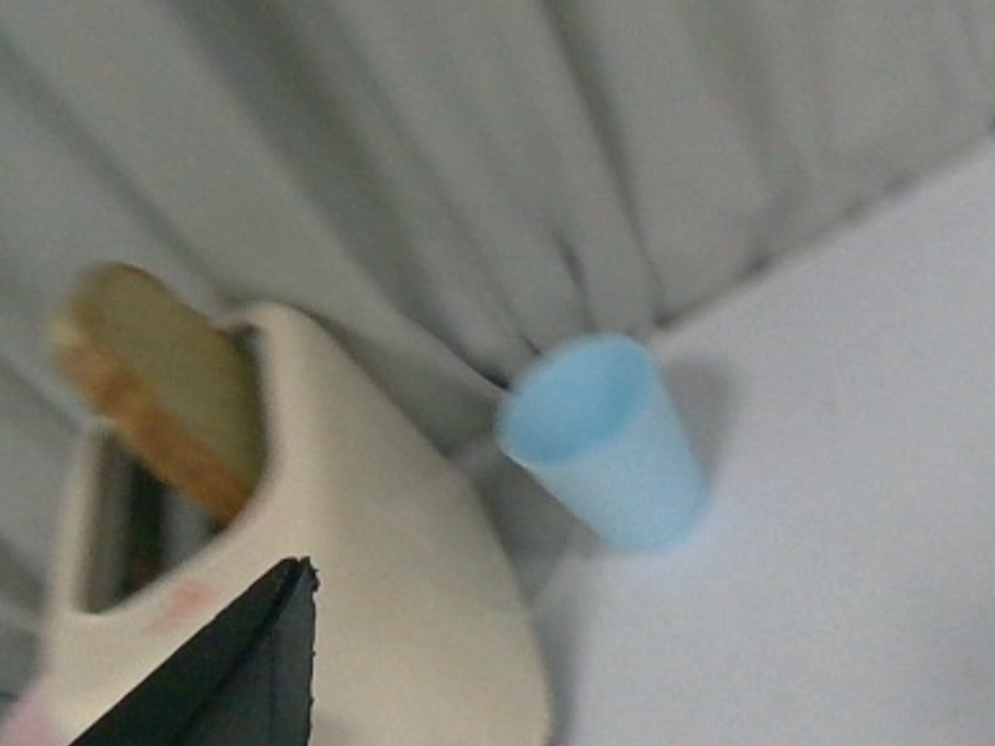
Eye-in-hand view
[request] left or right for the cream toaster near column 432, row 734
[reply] Left
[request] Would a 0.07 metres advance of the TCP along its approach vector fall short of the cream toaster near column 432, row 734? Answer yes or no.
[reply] Yes
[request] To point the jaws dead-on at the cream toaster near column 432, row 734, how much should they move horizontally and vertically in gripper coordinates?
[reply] 0.071 metres to the left; 0.238 metres down
